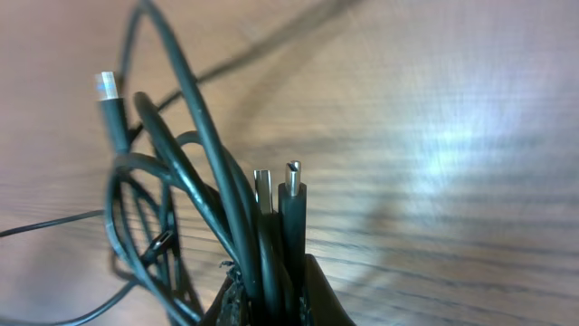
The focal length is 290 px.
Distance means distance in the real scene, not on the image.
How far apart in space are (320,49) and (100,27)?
0.314 m

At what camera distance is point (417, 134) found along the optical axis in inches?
6.45

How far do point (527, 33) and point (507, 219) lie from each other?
9.2 cm

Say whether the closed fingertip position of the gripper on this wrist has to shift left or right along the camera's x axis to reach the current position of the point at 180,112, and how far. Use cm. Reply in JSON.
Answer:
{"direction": "left", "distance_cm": 9.7}

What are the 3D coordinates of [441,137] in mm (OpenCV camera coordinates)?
(83, -13, 158)

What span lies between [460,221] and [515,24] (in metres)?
0.103

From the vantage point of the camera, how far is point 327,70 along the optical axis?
197 millimetres

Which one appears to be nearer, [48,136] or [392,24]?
[392,24]

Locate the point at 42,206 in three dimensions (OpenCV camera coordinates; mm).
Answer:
(-327, 61, 388)

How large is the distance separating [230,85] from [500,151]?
0.189 meters

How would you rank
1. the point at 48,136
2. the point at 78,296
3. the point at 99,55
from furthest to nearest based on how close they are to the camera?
1. the point at 48,136
2. the point at 99,55
3. the point at 78,296

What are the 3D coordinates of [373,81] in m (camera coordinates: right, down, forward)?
(0.053, -0.049, 0.180)

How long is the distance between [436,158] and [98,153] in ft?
1.125

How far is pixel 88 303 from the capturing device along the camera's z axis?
0.308m

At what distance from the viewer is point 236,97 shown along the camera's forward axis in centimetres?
23.4

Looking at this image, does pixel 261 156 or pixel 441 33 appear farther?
pixel 261 156

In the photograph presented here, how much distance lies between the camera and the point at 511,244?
137 mm

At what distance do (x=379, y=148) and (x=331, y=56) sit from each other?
0.071 meters

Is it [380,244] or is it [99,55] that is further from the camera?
[99,55]

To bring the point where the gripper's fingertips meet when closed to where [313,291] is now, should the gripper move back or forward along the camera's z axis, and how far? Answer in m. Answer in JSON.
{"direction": "back", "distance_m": 0.027}

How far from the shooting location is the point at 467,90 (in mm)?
154

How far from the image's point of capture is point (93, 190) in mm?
327

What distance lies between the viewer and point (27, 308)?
375 millimetres

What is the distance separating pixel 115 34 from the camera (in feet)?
1.120

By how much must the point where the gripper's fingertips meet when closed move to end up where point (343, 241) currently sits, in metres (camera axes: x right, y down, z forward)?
(0.034, 0.014, 0.083)

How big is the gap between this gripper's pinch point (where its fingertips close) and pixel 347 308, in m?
0.100

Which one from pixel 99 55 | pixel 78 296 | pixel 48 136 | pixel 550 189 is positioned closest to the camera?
pixel 550 189
